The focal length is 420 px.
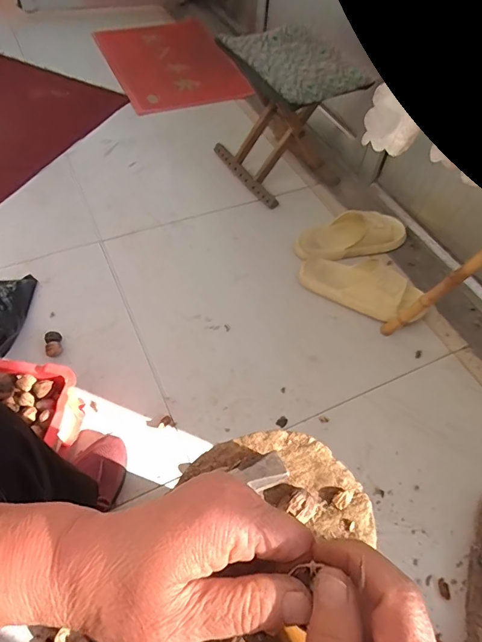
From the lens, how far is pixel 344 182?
4.004 feet

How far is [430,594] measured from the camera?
652 millimetres

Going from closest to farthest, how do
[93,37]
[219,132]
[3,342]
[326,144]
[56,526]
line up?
[56,526] → [3,342] → [326,144] → [219,132] → [93,37]

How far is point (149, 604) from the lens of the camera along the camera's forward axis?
0.553 feet

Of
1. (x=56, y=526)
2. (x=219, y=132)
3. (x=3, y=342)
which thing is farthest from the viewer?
(x=219, y=132)

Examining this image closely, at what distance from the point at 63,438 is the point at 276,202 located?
78.3 cm

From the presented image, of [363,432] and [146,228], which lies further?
[146,228]

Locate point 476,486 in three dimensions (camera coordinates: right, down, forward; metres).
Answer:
(0.420, 0.295, 0.747)

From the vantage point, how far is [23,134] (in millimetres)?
1237

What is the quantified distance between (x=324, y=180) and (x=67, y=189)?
0.72 meters

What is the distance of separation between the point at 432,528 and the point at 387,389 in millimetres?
256

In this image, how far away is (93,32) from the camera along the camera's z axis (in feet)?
5.16

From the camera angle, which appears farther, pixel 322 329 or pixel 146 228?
pixel 146 228

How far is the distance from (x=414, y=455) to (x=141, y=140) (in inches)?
45.16

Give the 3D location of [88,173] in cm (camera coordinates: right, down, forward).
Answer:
(-41.9, -40.6, 115.2)

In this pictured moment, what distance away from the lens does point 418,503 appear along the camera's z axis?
0.73 m

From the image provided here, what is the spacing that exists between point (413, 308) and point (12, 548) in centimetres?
78.5

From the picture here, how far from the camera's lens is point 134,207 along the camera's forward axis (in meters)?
1.10

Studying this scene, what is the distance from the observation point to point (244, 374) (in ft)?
2.79

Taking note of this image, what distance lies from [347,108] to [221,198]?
16.33 inches

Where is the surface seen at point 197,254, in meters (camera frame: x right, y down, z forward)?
(-0.105, -0.162, 1.019)

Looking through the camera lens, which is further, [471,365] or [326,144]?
[326,144]

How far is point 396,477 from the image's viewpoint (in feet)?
2.47
